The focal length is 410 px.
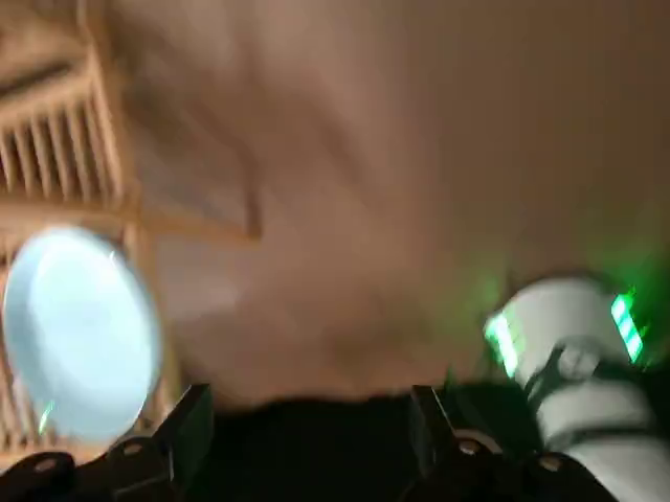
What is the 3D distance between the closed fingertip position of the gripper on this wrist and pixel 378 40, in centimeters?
31.6

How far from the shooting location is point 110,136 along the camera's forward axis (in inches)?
13.94

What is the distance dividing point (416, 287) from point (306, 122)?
0.279 m

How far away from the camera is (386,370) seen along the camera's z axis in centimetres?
72.5

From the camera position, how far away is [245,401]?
853 millimetres

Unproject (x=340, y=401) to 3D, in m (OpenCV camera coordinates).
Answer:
(0.009, 0.291, 0.794)

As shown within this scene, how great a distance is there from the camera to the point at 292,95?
0.396m

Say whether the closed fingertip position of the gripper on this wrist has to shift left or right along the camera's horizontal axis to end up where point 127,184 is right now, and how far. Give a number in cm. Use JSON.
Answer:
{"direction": "left", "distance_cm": 17.5}

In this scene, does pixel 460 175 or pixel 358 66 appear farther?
pixel 460 175

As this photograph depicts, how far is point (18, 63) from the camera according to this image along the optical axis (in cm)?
34.9

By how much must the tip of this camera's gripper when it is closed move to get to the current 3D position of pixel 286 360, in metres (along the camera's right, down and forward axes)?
(-0.082, 0.140, 0.576)

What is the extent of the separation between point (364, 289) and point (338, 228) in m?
0.118

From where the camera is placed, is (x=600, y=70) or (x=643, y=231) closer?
(x=600, y=70)

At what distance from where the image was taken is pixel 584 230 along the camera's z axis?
1.567ft

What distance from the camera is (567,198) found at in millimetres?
449

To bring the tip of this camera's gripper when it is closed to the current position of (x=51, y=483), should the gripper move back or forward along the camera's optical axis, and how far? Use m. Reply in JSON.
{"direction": "back", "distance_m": 0.065}

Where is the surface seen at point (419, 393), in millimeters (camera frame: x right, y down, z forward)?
(27, 46, 132)

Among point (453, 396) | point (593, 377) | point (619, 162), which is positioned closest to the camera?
point (619, 162)

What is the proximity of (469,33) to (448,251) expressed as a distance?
0.257 metres

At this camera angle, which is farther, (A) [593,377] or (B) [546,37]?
(A) [593,377]

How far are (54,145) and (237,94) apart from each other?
17.8 centimetres

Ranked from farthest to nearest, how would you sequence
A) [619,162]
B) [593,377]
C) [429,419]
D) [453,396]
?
[453,396], [593,377], [619,162], [429,419]

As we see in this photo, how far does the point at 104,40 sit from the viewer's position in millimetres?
364

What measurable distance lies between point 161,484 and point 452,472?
6.1 centimetres

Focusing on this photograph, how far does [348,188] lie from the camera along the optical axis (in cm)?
46.7

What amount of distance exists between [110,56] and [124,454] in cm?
39.0

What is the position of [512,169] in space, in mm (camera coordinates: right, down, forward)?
(188, -89, 431)
